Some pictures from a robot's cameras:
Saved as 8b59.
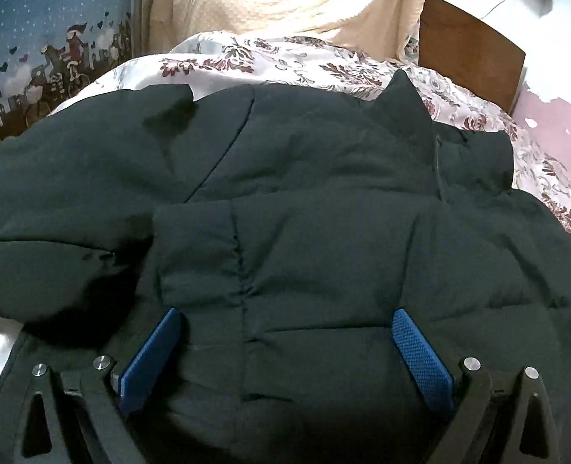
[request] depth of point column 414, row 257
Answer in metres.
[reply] 0.126 m.
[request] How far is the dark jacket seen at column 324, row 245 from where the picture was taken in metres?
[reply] 0.121 m.
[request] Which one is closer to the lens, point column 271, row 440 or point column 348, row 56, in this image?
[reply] Point column 271, row 440.
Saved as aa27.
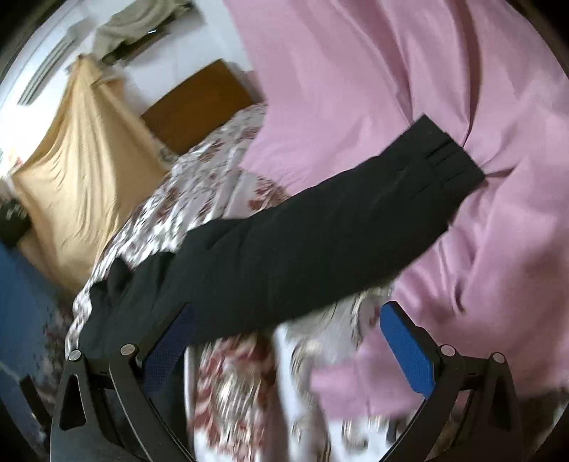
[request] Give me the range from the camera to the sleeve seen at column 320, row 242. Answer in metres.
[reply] 0.214 m.
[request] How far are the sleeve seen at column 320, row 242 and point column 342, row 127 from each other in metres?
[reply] 0.269 m.
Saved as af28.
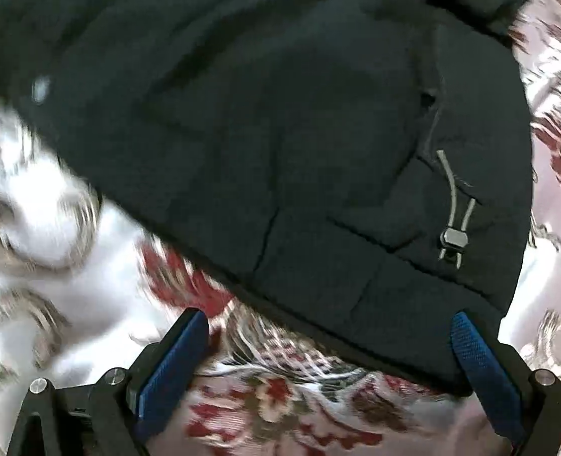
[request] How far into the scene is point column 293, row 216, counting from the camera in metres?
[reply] 0.126 m.
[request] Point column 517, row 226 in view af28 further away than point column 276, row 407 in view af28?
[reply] Yes.
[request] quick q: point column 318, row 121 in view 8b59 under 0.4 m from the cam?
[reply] Yes.
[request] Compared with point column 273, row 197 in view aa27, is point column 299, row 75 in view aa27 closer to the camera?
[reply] No.
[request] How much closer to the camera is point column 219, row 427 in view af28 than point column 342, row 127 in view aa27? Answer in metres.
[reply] 0.259 m.
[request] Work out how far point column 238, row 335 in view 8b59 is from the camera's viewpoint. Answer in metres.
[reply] 0.105 m.
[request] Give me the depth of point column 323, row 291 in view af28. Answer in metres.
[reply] 0.119 m.
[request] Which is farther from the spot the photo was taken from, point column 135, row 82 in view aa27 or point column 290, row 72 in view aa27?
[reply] Point column 135, row 82 in view aa27.
